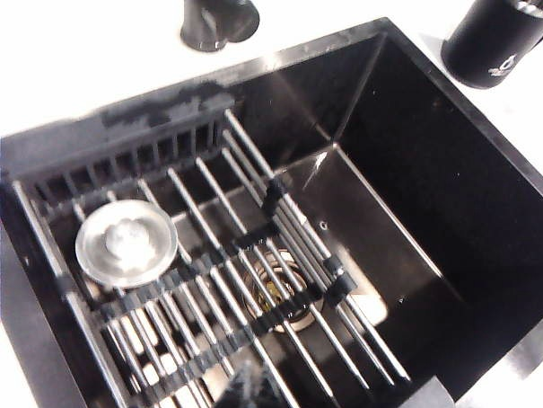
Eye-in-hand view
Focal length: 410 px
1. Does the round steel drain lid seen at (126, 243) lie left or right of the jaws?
Left.
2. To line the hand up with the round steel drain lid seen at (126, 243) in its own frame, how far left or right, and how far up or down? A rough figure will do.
Left 15 cm, then down 12 cm.
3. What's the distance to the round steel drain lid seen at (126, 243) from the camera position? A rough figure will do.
37 cm.
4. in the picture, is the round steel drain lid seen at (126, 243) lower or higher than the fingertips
Higher.
